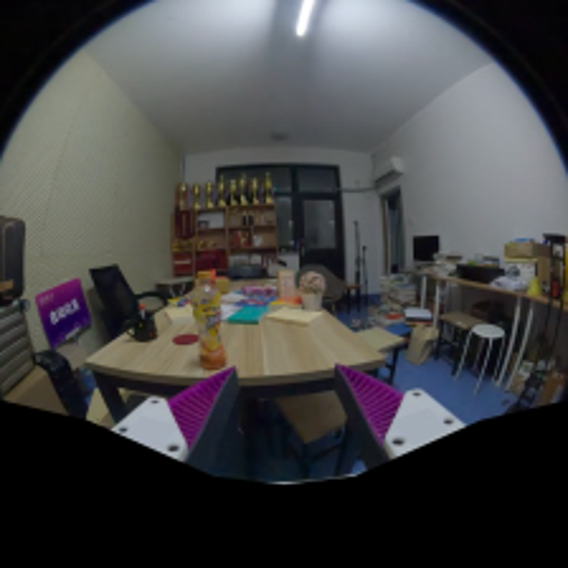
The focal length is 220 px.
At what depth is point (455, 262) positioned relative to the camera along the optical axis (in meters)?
1.70

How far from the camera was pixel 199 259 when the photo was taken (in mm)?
3626

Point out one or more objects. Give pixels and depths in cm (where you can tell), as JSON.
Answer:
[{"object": "long wooden table", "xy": [267, 351], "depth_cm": 57.8}, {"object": "purple sign", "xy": [67, 310]}, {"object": "white stool", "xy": [490, 346]}]

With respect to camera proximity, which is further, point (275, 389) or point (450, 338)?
point (450, 338)

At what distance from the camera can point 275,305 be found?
1.03 metres

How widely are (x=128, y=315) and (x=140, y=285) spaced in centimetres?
109.0

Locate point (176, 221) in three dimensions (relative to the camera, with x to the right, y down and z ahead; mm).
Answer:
(-1928, -1094, 3525)

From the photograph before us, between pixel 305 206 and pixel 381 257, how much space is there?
1.94 m

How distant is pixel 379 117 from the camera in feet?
8.23

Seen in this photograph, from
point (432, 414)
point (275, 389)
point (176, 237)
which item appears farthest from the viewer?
point (176, 237)

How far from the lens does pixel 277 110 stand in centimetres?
251.8

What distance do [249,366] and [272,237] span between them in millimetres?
3521

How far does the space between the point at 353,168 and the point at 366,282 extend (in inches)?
95.38

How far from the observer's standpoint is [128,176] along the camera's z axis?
75.78 inches

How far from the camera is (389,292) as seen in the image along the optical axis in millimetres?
2560

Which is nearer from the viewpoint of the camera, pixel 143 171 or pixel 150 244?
pixel 143 171

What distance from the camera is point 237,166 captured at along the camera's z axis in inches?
150.95

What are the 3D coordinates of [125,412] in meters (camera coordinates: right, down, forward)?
(-0.526, 0.427, 0.483)
